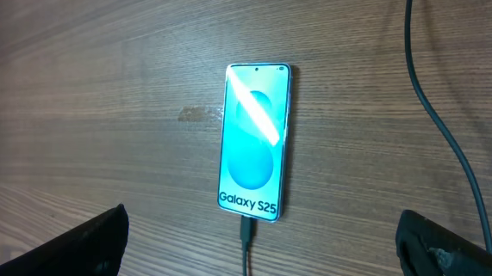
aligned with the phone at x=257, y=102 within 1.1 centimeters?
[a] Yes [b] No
b
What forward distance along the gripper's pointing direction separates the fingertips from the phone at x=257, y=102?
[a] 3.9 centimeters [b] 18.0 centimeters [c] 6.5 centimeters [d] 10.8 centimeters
b
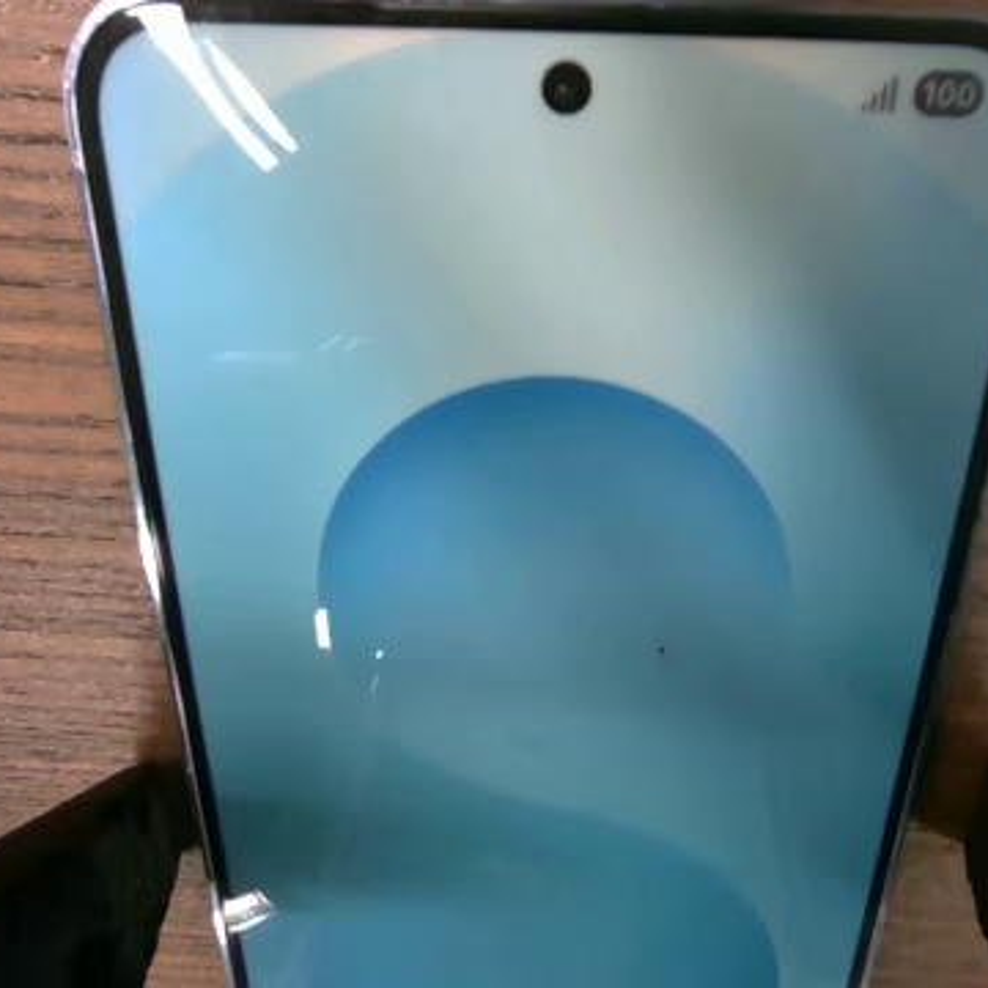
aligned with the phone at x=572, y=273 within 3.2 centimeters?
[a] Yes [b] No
b
